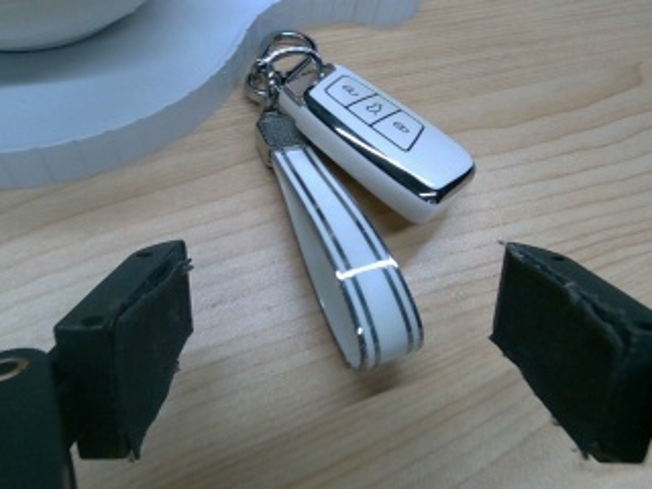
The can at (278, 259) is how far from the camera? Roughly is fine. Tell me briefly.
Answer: This photo doesn't show any can.
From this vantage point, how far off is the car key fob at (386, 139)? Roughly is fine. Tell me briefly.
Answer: Roughly 5 inches from the viewpoint.
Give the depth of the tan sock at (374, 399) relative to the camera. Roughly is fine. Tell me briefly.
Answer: I'd need a view that shows the tan sock, and this one doesn't.
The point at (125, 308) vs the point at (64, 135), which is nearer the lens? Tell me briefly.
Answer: The point at (125, 308) is closest.
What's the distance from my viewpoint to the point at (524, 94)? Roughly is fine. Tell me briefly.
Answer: 8 inches.
